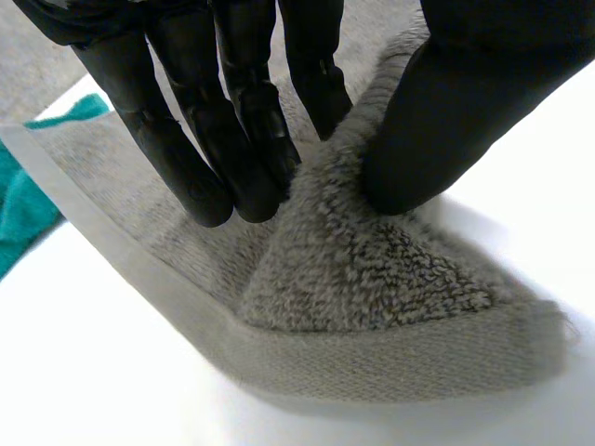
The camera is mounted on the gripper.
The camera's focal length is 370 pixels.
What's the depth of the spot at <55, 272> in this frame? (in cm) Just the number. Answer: 23.0
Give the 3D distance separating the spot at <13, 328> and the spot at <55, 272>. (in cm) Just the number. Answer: 3.8
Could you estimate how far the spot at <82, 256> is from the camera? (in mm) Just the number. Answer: 228
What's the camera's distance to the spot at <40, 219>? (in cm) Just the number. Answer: 24.9
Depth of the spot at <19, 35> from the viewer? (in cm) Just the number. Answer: 49.7
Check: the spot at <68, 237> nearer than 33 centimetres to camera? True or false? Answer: True.
